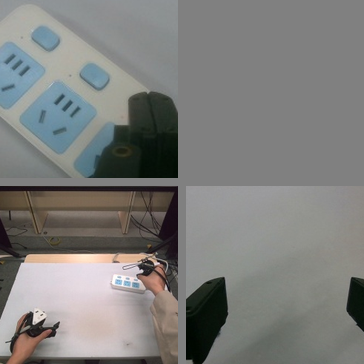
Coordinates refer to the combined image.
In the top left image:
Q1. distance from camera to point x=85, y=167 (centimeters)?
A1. approximately 13.6 centimeters

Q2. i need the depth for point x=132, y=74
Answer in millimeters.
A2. approximately 185 millimeters

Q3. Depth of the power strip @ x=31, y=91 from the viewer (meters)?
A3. approximately 0.153 meters

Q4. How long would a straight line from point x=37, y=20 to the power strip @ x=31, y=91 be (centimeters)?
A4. approximately 5.0 centimeters

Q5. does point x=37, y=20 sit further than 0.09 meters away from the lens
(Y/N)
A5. Y

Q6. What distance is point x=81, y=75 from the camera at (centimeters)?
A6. approximately 15.4 centimeters

